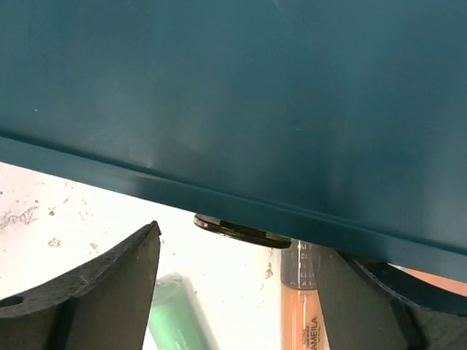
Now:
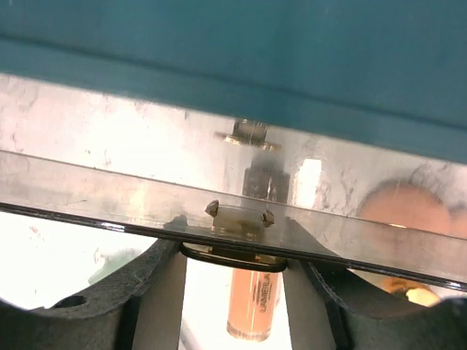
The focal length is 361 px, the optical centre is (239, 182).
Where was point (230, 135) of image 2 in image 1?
hidden
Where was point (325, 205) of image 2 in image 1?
hidden
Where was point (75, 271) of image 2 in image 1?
hidden
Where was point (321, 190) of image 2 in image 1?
hidden
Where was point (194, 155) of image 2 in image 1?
hidden
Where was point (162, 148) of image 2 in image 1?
hidden
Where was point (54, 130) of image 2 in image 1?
hidden
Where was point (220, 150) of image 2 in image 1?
hidden
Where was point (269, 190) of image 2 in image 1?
hidden
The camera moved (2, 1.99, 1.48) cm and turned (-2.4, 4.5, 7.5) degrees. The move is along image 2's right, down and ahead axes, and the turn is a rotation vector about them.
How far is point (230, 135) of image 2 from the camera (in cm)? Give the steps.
Same point in image 1: hidden, so can't triangulate
Estimated depth ≈ 24.9 cm
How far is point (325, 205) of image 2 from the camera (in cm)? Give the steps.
Same point in image 1: hidden, so can't triangulate
Estimated depth ≈ 25.6 cm
